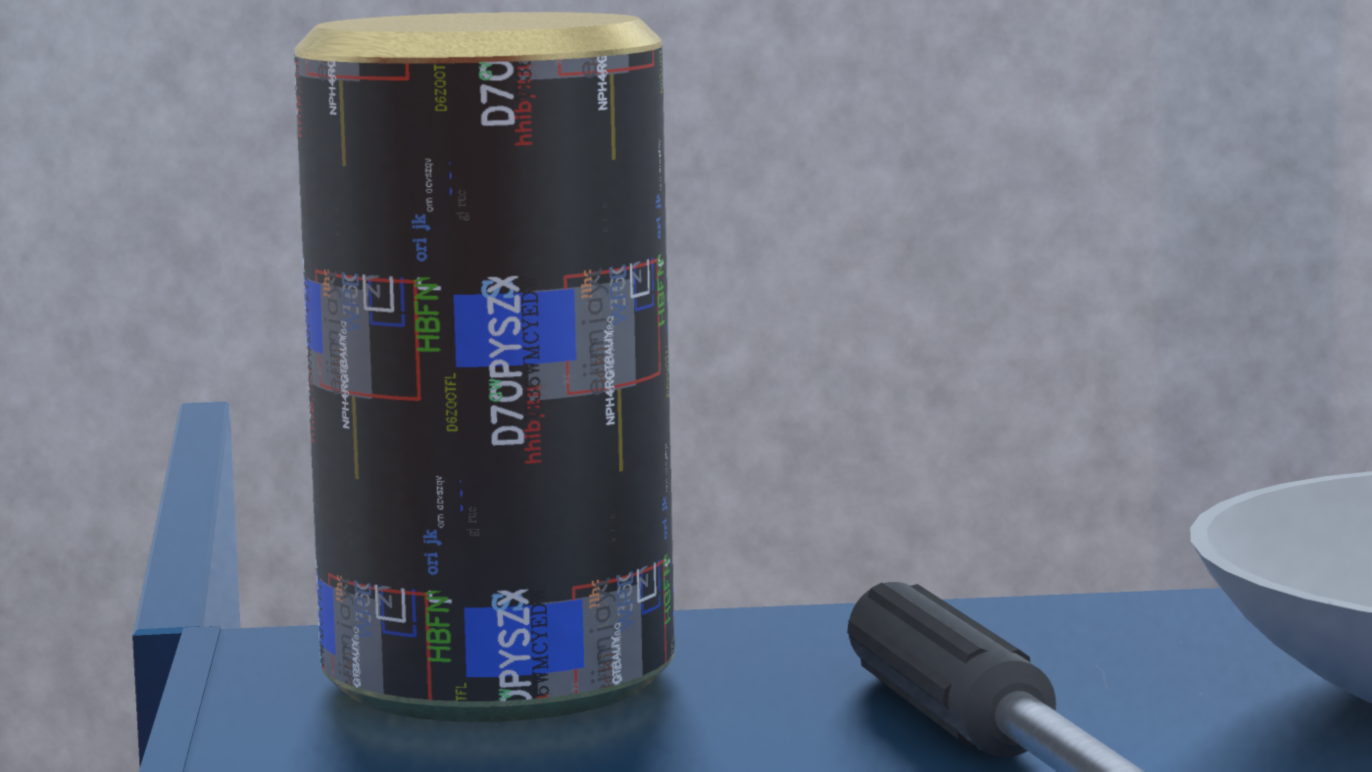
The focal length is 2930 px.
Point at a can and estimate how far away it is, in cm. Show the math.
Location: (487, 360)
Endpoints: (308, 373), (667, 361)
Apparent size = √((667 - 308)² + (373 - 361)²) = 359 px
Physical size ≈ 6.4 cm
Distance = focal length · physical size / apparent size = 2930 · 6.4 / 359 = 52.2 cm
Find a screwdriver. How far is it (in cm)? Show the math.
Location: (969, 680)
Endpoints: (960, 740), (1025, 653)
Apparent size = √((1025 - 960)² + (740 - 653)²) = 109 px
Physical size ≈ 1.8 cm
Distance = focal length · physical size / apparent size = 2930 · 1.8 / 109 = 48.4 cm
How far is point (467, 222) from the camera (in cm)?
50.0
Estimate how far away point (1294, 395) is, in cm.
399.9
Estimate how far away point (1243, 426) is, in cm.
402.0
